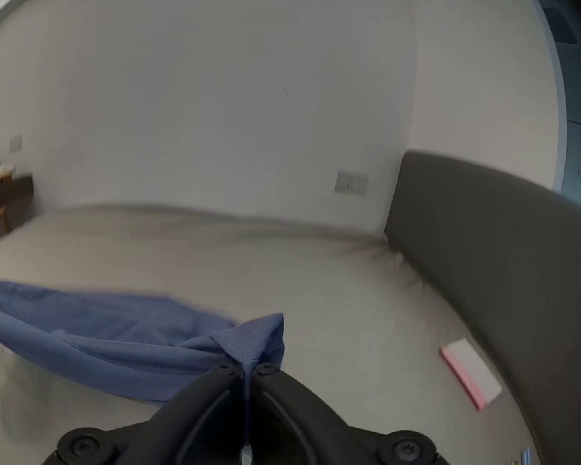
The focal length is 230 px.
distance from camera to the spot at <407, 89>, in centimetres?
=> Roughly 100.3 centimetres
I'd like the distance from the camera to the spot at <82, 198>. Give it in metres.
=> Roughly 0.987 metres
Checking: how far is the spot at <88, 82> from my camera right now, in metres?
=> Roughly 0.748 metres
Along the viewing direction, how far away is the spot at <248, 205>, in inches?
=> Roughly 45.4 inches
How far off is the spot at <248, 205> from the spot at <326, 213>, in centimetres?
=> Roughly 40.9 centimetres
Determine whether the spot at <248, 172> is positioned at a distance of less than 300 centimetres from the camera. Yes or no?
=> Yes
